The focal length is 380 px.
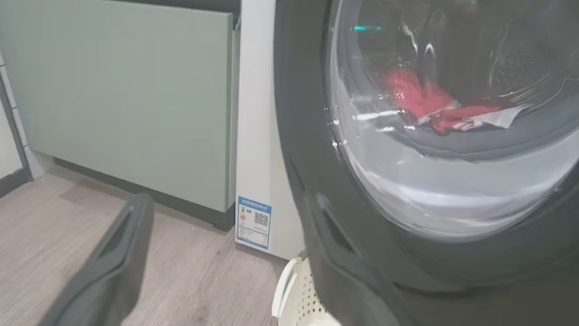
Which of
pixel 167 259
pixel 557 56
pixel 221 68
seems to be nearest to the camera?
pixel 557 56

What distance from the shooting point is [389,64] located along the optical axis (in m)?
0.575

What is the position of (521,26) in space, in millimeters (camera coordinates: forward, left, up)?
(494, -279, 165)

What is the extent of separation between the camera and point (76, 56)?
721mm

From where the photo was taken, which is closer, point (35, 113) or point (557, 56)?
point (557, 56)

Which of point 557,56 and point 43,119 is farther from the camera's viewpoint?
point 43,119

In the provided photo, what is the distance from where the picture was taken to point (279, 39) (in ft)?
1.681

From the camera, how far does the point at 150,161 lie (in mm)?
784

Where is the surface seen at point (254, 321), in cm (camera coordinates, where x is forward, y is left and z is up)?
(66.5, 6.2, -28.7)

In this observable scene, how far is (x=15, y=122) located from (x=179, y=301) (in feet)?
2.133

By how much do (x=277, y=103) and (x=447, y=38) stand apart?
0.243 meters

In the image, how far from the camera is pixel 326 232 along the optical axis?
0.083 metres

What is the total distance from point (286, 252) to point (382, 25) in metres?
0.443

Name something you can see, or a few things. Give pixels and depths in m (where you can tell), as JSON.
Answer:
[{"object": "clothes", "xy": [430, 106], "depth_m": 0.587}, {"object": "door glass", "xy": [475, 47]}]

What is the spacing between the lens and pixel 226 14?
0.577m

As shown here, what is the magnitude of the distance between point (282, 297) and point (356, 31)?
37.5cm

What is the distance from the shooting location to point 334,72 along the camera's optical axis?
1.762 ft

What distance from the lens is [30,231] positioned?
2.620 feet
